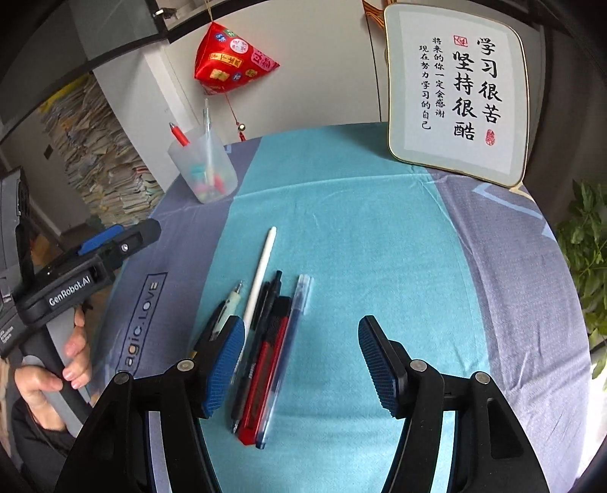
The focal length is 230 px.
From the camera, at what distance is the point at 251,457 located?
4.74 inches

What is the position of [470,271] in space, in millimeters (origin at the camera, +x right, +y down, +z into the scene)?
(147, 11, 164)

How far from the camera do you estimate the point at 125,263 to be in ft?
0.917

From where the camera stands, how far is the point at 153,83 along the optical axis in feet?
1.311

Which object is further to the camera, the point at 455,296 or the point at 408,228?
the point at 408,228

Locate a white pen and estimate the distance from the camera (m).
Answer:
(262, 273), 0.209 m

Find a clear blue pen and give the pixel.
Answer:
(284, 351)

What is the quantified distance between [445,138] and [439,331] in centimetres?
22.6

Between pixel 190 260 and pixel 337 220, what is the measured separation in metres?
0.169

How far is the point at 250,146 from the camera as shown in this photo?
1.271 ft

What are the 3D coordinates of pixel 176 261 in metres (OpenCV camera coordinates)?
(-0.151, 0.003, 0.253)

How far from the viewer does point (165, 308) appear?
216 mm

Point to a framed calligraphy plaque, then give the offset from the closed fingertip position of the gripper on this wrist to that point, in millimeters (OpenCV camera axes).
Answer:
[455, 91], offset (184, -237, 50)

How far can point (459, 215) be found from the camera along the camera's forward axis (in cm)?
19.9

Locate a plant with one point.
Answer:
[588, 247]

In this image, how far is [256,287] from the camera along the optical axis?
201 mm

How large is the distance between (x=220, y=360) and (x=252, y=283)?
4.91 inches

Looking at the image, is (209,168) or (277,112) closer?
(209,168)

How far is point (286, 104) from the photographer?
0.521 meters

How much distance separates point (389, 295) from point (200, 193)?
26.9 centimetres

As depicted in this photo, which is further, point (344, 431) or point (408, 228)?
point (408, 228)
